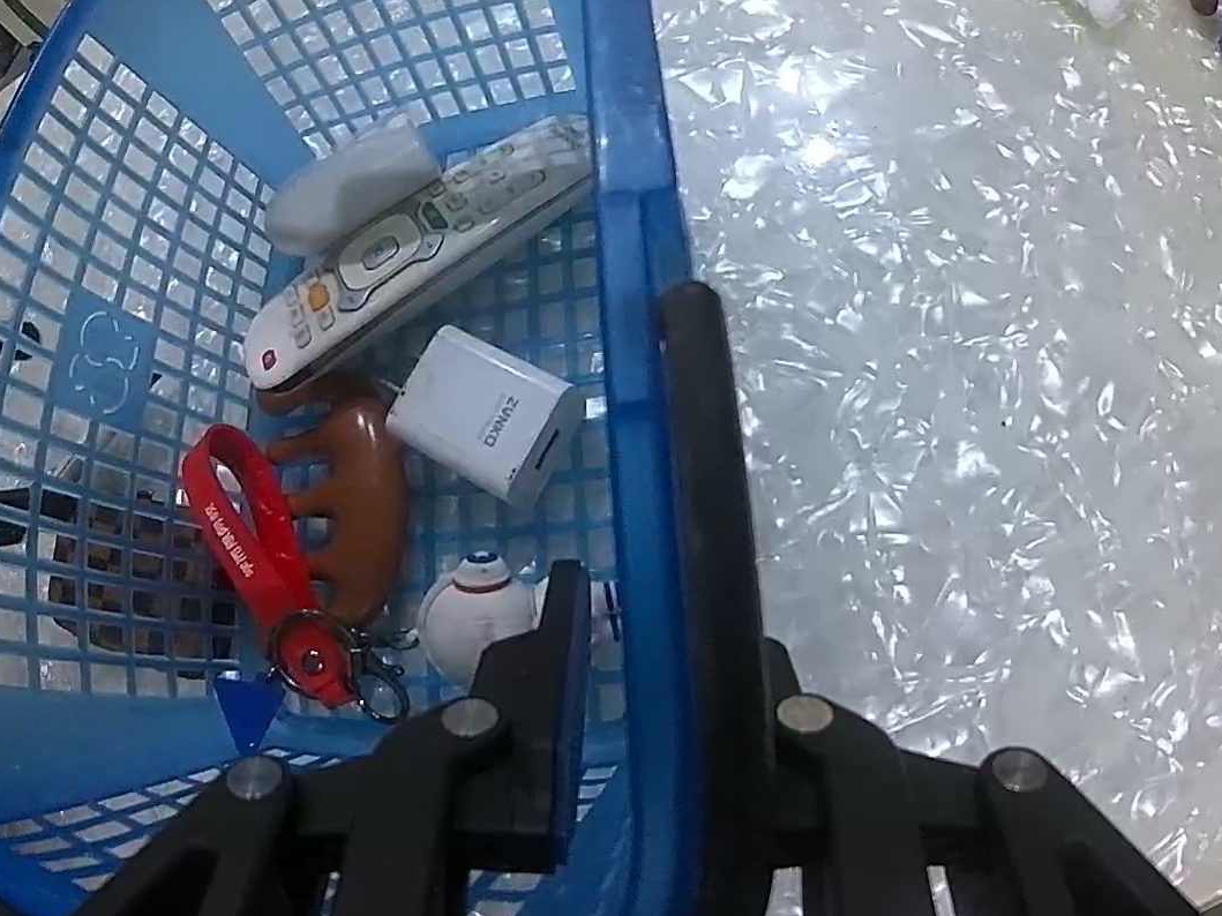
**Does the white charger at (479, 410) stay within the width that fits between gripper fingers opened to 5 centimeters? True or false?**
true

**Identify the direction, left or right, in which the remote must move to be horizontally centred in the picture.**
right

**From the remote, is the white charger down or up in the frame?**
down

